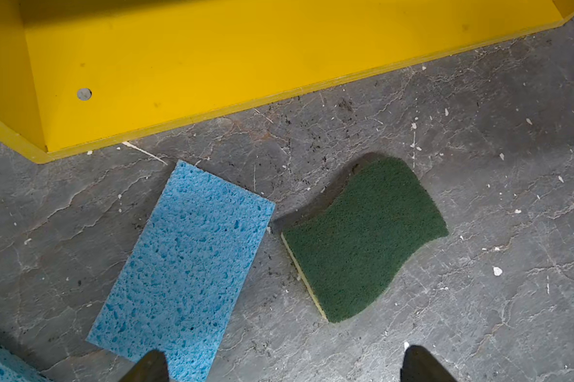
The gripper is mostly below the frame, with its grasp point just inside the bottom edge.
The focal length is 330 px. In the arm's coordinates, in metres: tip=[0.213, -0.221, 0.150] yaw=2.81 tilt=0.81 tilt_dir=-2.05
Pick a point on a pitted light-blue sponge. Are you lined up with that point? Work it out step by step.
Pitted light-blue sponge: at (169, 304)
Where the gripper would land, going straight down: (255, 335)
Offset right in the image ≈ -0.057 m
Offset up in the image ≈ 0.018 m
Image right, in the arm's axes = (cos(yaw), sin(yaw)) = (cos(2.81), sin(2.81)) = (-0.946, 0.326)
Image up, in the arm's axes = (-sin(yaw), cos(yaw)) = (-0.326, -0.946)
Move = offset right × image right + offset up × image up = -0.057 × (-0.946, 0.326) + 0.018 × (-0.326, -0.946) = (0.048, -0.036) m
New position = tip + move = (0.213, -0.221) + (0.048, -0.036) = (0.261, -0.257) m
Distance to move = √(0.048² + (-0.036)²) = 0.060 m
Lined up (within 0.02 m)? 0.060 ≥ 0.02, so no
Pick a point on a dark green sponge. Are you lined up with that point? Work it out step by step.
Dark green sponge: at (350, 247)
Where the gripper would land, going straight down: (255, 335)
Offset right in the image ≈ 0.062 m
Offset up in the image ≈ 0.053 m
Image right, in the arm's axes = (cos(yaw), sin(yaw)) = (cos(2.81), sin(2.81)) = (-0.946, 0.326)
Image up, in the arm's axes = (-sin(yaw), cos(yaw)) = (-0.326, -0.946)
Move = offset right × image right + offset up × image up = 0.062 × (-0.946, 0.326) + 0.053 × (-0.326, -0.946) = (-0.076, -0.030) m
New position = tip + move = (0.213, -0.221) + (-0.076, -0.030) = (0.137, -0.251) m
Distance to move = √((-0.076)² + (-0.030)²) = 0.082 m
Lined up (within 0.02 m)? 0.082 ≥ 0.02, so no
